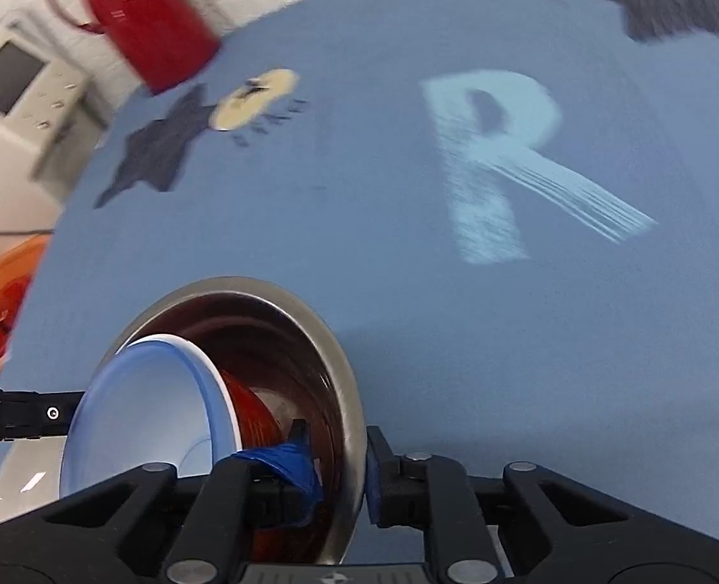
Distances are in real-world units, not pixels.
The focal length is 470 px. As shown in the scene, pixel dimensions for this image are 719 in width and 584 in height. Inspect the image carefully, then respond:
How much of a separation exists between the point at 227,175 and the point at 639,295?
13.99 inches

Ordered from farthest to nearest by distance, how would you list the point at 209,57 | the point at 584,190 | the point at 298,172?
the point at 209,57
the point at 298,172
the point at 584,190

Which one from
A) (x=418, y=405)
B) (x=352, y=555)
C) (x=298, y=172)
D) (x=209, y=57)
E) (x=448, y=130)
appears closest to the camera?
(x=352, y=555)

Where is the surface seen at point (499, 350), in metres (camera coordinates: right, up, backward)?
(0.072, -0.030, -0.238)

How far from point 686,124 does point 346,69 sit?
1.068ft

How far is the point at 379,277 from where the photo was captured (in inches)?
11.54

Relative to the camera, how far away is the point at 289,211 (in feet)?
1.18

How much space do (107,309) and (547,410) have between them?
1.216 ft

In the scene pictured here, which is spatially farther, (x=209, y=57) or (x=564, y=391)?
(x=209, y=57)

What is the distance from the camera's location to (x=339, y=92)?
432mm

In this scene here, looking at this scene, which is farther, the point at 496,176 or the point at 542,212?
the point at 496,176

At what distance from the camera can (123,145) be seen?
1.952 feet

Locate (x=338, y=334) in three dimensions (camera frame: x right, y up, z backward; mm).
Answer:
(-13, -25, -282)

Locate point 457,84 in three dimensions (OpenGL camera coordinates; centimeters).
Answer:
(8.3, 17.4, -37.1)

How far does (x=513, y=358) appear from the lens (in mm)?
233

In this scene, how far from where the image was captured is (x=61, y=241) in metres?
0.52

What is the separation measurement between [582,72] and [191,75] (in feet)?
1.80

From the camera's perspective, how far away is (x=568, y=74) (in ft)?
1.08

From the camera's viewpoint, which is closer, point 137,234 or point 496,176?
point 496,176

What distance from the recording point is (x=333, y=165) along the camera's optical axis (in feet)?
1.22

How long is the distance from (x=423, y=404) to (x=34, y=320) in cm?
45.3

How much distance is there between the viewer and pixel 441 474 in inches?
3.63

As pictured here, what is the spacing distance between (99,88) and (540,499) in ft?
3.12
